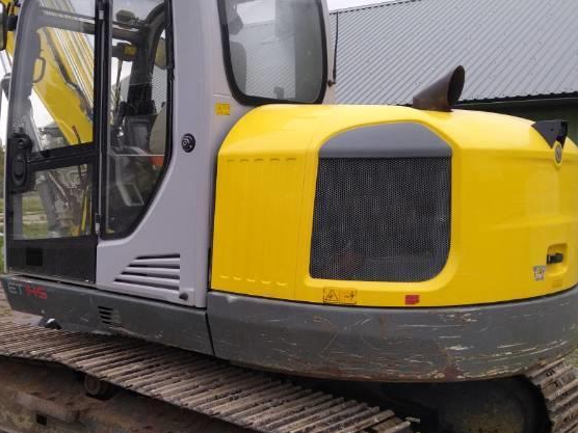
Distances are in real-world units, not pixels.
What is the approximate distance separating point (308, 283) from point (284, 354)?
13.9 inches

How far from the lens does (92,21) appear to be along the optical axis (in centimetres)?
444

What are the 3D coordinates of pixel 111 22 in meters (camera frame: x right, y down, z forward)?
(-0.91, -1.00, 4.35)

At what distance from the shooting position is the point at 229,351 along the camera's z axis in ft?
13.0

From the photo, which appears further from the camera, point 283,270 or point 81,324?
point 81,324

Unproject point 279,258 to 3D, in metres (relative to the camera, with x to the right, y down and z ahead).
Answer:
(-0.05, 0.18, 3.73)

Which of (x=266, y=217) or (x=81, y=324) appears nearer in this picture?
(x=266, y=217)

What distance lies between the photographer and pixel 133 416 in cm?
437

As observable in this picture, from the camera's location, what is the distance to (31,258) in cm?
488

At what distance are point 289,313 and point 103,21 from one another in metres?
1.83

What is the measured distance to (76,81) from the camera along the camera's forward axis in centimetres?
456

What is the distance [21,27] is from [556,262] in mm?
3133

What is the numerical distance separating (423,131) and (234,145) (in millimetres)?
844

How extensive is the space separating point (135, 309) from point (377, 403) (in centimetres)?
143

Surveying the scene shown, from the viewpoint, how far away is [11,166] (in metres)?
4.94

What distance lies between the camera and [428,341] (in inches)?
141

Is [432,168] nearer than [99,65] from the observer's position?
Yes

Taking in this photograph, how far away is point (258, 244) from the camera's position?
149 inches

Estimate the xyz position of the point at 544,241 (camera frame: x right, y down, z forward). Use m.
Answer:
(1.13, 0.11, 3.96)

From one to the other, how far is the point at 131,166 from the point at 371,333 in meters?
1.53

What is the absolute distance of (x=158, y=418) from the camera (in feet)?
14.1
